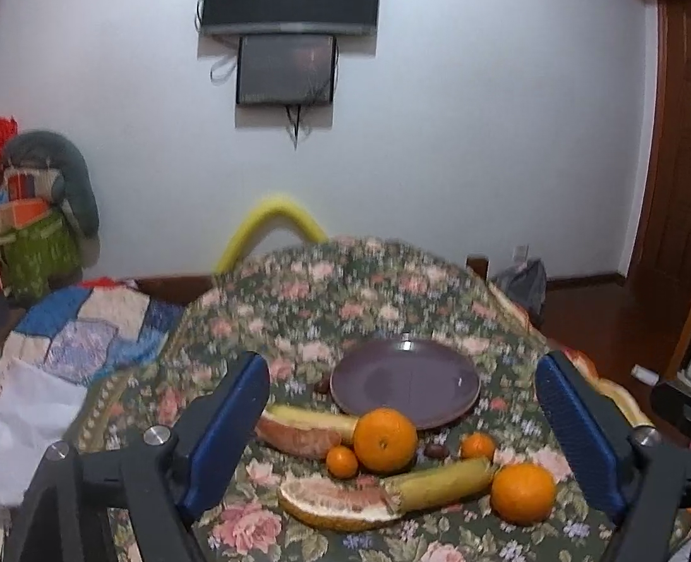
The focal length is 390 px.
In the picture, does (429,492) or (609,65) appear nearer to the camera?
(429,492)

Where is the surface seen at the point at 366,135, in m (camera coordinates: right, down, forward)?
(0.078, -0.626, 1.596)

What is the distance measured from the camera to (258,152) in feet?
5.130

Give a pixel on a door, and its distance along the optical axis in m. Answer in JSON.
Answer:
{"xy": [686, 174], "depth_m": 1.453}

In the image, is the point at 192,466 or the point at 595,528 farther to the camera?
the point at 595,528

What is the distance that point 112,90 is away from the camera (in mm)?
1338

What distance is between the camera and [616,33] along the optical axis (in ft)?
4.821

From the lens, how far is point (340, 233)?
176.4 cm

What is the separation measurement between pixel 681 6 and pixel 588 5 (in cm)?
63.5

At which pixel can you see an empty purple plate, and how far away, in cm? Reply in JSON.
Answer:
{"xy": [405, 383], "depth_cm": 51.0}

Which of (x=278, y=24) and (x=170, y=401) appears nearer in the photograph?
(x=170, y=401)

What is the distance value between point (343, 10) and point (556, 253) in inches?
67.71

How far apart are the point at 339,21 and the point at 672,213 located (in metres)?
2.039

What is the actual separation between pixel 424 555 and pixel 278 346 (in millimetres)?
404

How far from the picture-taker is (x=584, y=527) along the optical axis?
0.264 metres

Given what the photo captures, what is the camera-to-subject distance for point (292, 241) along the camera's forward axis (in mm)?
1739

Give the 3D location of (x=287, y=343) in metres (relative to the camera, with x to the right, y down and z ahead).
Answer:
(-0.096, 0.101, 0.622)

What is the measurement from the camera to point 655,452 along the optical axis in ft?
0.191

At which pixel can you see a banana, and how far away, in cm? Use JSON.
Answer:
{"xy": [441, 483], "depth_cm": 31.2}

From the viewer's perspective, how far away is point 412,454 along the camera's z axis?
0.368 meters
